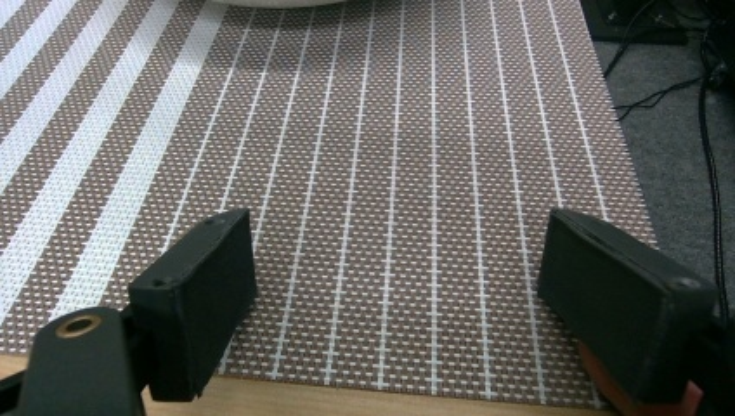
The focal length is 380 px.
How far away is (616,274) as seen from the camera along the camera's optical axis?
67 mm

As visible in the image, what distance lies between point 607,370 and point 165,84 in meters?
0.160

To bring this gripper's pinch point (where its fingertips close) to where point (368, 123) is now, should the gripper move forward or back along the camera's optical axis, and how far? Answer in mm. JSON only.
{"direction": "forward", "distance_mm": 19}

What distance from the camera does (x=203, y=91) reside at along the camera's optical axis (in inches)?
5.47

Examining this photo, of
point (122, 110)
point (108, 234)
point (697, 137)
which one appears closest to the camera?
point (108, 234)

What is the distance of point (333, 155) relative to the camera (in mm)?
124

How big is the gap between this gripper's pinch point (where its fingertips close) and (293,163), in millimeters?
40

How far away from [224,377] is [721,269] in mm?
1095

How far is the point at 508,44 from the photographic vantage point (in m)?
0.152

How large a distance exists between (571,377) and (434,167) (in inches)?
2.70

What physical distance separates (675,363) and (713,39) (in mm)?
1560

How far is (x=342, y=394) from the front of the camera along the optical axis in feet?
0.294

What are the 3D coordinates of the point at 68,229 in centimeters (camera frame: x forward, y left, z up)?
(11.1, 8.9, -0.7)

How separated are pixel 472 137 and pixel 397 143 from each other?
0.026 m

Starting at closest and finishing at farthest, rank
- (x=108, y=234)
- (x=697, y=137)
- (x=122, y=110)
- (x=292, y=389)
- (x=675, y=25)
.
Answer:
(x=292, y=389) → (x=108, y=234) → (x=122, y=110) → (x=697, y=137) → (x=675, y=25)

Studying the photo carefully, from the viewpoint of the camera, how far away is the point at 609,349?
2.71 inches

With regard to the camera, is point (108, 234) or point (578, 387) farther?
point (108, 234)

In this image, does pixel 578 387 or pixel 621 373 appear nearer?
pixel 621 373

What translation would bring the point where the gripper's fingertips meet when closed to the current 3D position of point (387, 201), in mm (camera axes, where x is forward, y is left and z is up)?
(4, 2, 8)

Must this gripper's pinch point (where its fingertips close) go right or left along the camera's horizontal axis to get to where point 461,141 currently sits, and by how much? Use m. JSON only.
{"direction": "right", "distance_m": 0.023}

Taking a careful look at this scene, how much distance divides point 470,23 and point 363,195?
0.096 m

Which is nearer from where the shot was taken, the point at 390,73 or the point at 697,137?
the point at 390,73

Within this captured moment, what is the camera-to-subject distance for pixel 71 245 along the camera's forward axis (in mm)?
109

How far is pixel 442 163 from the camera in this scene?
123 mm

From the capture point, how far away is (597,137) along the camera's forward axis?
5.05 inches

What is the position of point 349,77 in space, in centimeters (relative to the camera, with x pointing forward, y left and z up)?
(14.3, 0.7, 4.9)

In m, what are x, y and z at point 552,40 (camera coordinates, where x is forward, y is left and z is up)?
(0.153, -0.076, 0.068)
